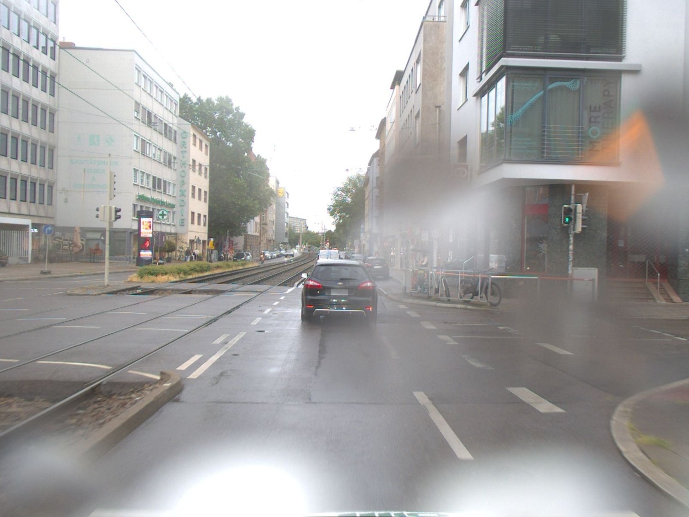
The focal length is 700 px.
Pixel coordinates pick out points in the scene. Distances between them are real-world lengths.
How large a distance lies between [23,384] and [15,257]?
5157 centimetres

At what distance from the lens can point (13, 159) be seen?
67.8 metres

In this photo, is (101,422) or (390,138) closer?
(101,422)

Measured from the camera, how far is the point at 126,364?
33.2 ft

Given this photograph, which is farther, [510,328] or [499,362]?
[510,328]

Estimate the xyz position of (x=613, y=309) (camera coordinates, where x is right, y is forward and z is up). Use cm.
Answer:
(804, 2062, -145)

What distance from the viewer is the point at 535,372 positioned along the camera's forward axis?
31.6 ft

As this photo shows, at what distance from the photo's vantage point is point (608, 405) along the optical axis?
736 centimetres

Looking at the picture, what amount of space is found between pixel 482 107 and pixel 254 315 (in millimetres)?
12907

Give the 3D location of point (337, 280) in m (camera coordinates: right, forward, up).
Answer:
(-0.15, 15.39, -0.46)

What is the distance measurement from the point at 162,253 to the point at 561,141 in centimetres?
5952

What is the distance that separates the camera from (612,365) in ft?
34.4

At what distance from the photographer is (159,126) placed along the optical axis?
7853 centimetres

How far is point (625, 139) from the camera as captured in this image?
22.2 m

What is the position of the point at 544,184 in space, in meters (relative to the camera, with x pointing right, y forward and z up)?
(6.84, 23.55, 2.42)

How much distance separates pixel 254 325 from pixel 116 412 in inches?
345

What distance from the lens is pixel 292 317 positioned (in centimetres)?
1766

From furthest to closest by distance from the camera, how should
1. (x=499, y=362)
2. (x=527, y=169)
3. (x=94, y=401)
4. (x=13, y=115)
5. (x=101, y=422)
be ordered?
(x=13, y=115)
(x=527, y=169)
(x=499, y=362)
(x=94, y=401)
(x=101, y=422)

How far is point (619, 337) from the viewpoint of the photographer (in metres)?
14.3

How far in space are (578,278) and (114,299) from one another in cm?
1461

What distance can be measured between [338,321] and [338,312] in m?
0.20

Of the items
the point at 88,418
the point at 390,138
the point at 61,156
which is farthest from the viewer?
the point at 390,138
